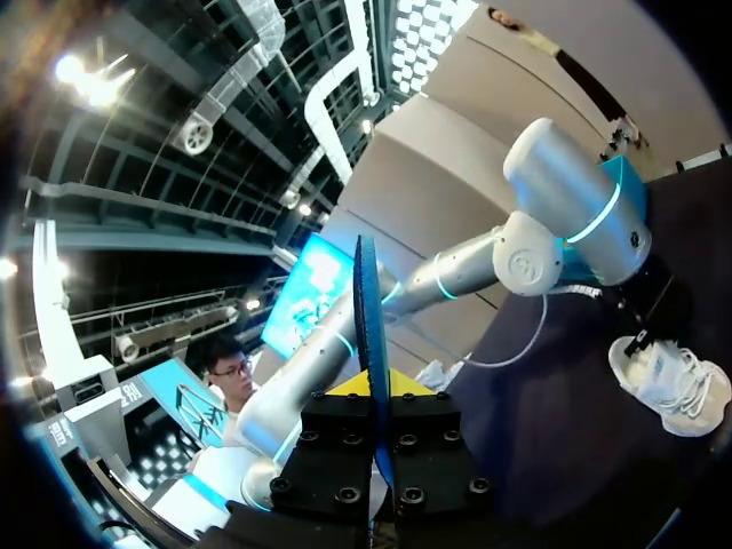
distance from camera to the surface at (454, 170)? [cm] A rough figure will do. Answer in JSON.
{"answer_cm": 156}
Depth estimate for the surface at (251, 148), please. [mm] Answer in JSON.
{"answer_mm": 5944}
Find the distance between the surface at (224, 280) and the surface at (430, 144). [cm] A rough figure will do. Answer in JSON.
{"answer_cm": 883}
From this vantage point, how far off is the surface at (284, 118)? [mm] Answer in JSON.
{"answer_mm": 5847}
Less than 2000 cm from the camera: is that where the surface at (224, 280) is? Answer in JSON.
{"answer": true}
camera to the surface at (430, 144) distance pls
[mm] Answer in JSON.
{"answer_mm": 1576}
